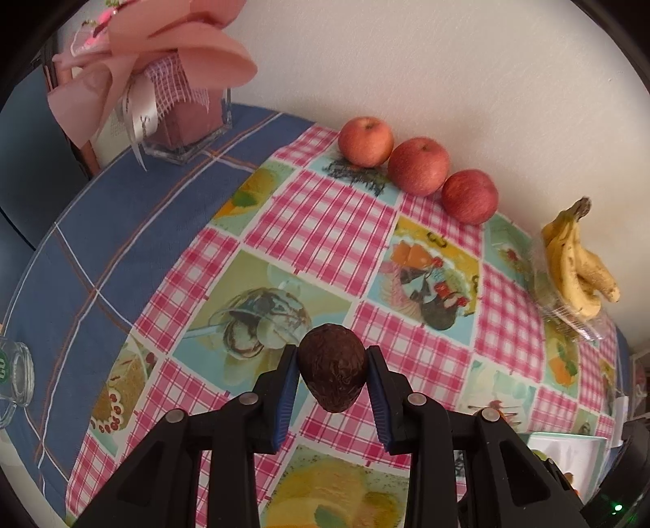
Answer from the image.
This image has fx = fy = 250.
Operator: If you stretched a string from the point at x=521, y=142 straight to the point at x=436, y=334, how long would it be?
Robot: 29.8 centimetres
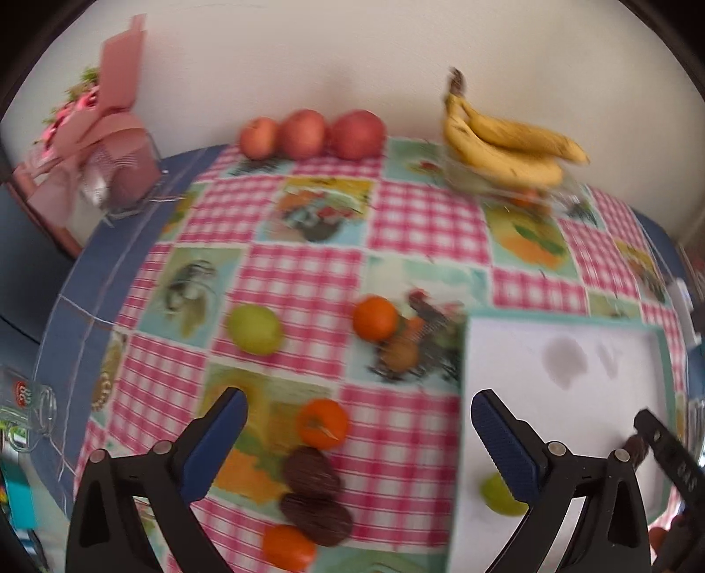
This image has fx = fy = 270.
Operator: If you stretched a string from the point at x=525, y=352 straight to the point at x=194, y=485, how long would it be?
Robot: 24.3 centimetres
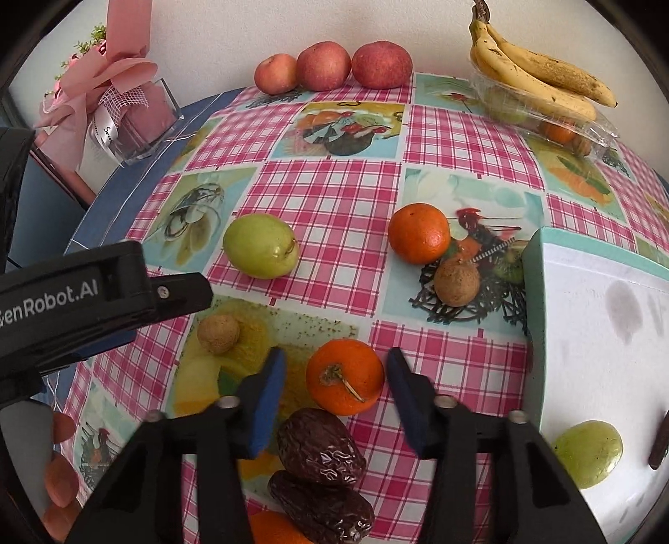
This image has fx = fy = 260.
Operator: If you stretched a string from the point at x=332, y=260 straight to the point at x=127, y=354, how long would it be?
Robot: 19.1 centimetres
